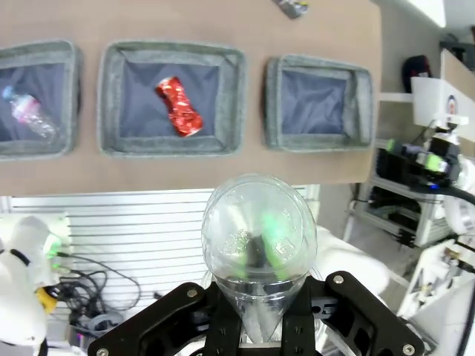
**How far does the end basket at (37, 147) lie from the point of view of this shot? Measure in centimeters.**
45.6 cm

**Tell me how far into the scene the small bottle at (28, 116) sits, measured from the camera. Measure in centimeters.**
39.9 cm

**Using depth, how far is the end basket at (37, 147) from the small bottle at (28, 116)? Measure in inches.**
3.2 in

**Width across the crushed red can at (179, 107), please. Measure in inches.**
1.8 in

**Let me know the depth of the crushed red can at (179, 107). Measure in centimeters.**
51.3 cm

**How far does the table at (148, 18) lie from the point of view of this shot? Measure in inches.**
18.8 in

